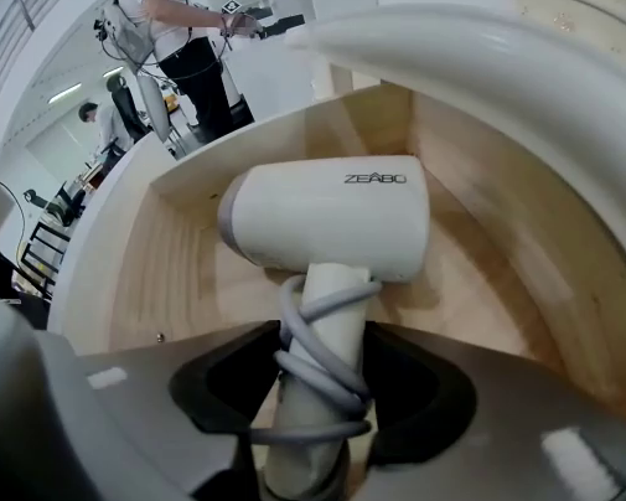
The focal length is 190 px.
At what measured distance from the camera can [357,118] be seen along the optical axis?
0.452 ft

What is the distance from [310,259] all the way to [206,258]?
0.119 m

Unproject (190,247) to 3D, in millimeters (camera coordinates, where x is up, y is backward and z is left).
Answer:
(1, -165, 120)

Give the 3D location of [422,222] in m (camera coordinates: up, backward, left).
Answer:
(0.012, -0.074, -0.048)

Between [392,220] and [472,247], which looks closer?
[392,220]

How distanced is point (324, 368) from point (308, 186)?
0.087 m

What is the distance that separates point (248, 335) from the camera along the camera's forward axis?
79 millimetres

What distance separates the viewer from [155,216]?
5.09 inches

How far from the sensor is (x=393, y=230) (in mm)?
77

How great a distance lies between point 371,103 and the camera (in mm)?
128

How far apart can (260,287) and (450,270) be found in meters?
0.142

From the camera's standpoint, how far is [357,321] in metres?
0.085

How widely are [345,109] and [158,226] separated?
185 mm

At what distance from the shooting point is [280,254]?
4.07 inches

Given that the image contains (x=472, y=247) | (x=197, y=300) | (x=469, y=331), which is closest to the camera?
(x=469, y=331)

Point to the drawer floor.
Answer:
(172,273)

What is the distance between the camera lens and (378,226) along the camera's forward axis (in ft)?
0.259

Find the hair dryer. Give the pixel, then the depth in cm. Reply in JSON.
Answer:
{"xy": [327, 217], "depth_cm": 8.5}

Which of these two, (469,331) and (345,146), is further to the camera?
(345,146)
